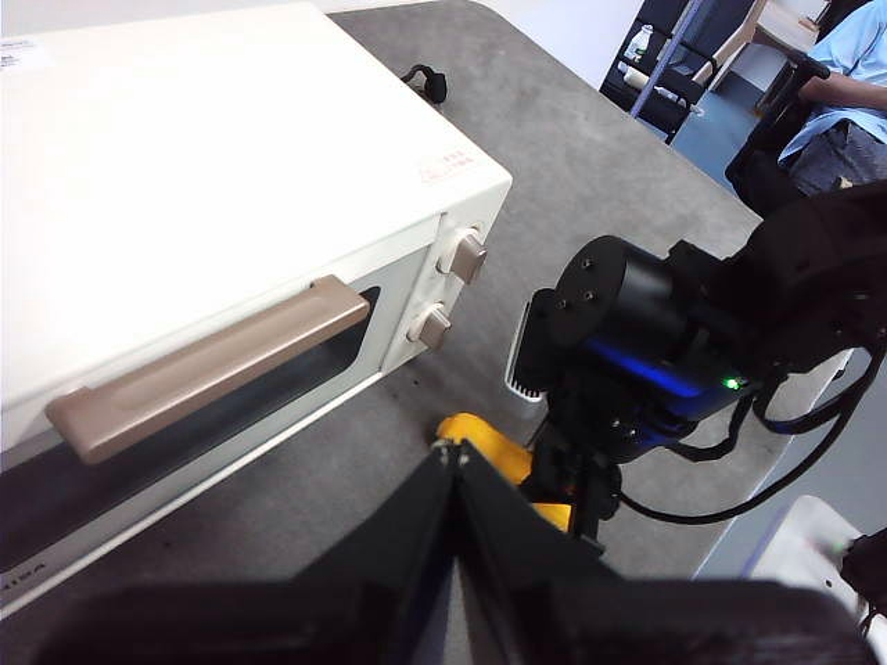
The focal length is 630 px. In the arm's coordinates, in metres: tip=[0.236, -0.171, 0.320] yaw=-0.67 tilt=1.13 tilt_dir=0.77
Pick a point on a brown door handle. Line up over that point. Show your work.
Brown door handle: pixel (103, 419)
Going straight down, the gripper lands at: (366, 651)
Offset right in the picture ≈ -0.102 m
Offset up in the picture ≈ 0.072 m
Picture right, in the arm's axes = (cos(yaw), sin(yaw)) = (cos(-0.67), sin(-0.67)) = (0.784, -0.621)
Picture up, in the arm's axes = (-sin(yaw), cos(yaw)) = (0.621, 0.784)
Move = offset right × picture right + offset up × picture up = -0.102 × (0.784, -0.621) + 0.072 × (0.621, 0.784) = (-0.035, 0.120) m
New position = tip + move = (0.236, -0.171) + (-0.035, 0.120) = (0.201, -0.051) m
Distance to move = √((-0.035)² + 0.120²) = 0.125 m
Lined up before the move (within 0.02 m)? 0.125 ≥ 0.02, so no
